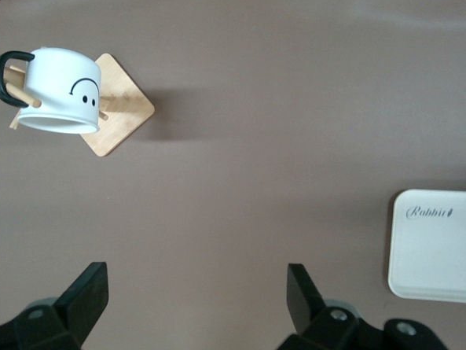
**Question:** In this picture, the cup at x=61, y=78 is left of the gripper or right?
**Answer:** Left

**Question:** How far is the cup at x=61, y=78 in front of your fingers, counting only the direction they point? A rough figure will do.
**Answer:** 0.20 meters

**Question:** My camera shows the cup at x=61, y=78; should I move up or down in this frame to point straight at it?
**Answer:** Up

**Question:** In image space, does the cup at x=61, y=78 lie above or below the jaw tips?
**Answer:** Above

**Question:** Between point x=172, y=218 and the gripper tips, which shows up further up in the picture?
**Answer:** Point x=172, y=218

